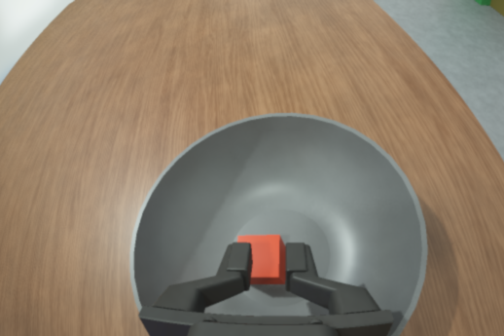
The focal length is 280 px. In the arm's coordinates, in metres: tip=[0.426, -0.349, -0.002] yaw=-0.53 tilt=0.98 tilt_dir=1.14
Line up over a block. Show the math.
Block: pixel (267, 258)
Where the gripper would land if it went straight down: (277, 264)
Offset right in the image: about -0.006 m
Offset up in the image: about 0.004 m
Image right, in the arm's axes = (cos(yaw), sin(yaw)) = (cos(-0.53), sin(-0.53)) = (0.863, -0.506)
Image up, in the arm's axes = (-sin(yaw), cos(yaw)) = (0.506, 0.863)
Move = offset right * image right + offset up * image up = -0.006 * (0.863, -0.506) + 0.004 * (0.506, 0.863) = (-0.003, 0.006) m
Goal = tip + move = (0.426, -0.349) + (-0.003, 0.006) = (0.423, -0.343) m
Distance to move = sqrt((-0.003)^2 + 0.006^2) = 0.007 m
Lined up to begin with (within 0.02 m)? 0.007 < 0.02, so yes
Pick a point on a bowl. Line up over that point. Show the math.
Bowl: pixel (292, 200)
Where the gripper would land if it went straight down: (277, 264)
Offset right in the image: about 0.007 m
Offset up in the image: about 0.052 m
Image right, in the arm's axes = (cos(yaw), sin(yaw)) = (cos(-0.53), sin(-0.53)) = (0.863, -0.506)
Image up, in the arm's axes = (-sin(yaw), cos(yaw)) = (0.506, 0.863)
Move = offset right * image right + offset up * image up = 0.007 * (0.863, -0.506) + 0.052 * (0.506, 0.863) = (0.032, 0.041) m
Goal = tip + move = (0.426, -0.349) + (0.032, 0.041) = (0.458, -0.308) m
Distance to move = sqrt(0.032^2 + 0.041^2) = 0.052 m
Lined up to begin with (within 0.02 m)? 0.052 >= 0.02, so no
